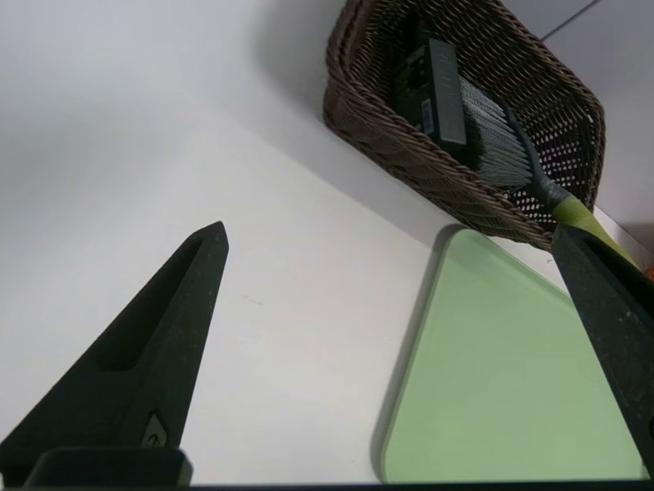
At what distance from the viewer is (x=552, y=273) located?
1.685 ft

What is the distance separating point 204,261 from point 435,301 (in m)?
0.35

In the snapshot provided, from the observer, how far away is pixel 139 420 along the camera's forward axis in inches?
2.83

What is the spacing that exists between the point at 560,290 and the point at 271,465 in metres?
0.38

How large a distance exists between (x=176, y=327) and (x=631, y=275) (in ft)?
0.32

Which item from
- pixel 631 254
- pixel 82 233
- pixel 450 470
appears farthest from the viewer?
pixel 631 254

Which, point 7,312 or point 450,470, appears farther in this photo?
point 450,470

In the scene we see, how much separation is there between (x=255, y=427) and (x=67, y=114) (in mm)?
264

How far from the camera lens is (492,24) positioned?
16.32 inches

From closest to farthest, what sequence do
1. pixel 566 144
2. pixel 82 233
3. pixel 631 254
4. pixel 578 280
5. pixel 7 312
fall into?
pixel 578 280 < pixel 7 312 < pixel 82 233 < pixel 566 144 < pixel 631 254

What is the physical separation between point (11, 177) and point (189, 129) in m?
0.12

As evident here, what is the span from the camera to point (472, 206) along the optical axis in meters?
0.41

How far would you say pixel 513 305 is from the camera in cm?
47.0

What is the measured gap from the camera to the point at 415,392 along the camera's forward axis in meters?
0.39

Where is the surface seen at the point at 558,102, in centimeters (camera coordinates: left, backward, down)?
(-25.1, -45.7, -15.5)

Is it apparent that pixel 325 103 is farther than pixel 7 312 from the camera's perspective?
Yes

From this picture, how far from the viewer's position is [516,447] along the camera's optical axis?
1.407 feet

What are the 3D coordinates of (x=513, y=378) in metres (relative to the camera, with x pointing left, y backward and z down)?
(-0.197, -0.448, 0.141)

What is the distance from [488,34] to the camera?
1.392ft

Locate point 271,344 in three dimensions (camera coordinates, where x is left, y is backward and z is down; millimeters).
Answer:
(43, -349, 78)

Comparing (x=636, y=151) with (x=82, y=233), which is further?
(x=636, y=151)

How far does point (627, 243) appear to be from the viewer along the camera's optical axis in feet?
1.98

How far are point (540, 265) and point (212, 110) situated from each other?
15.76 inches
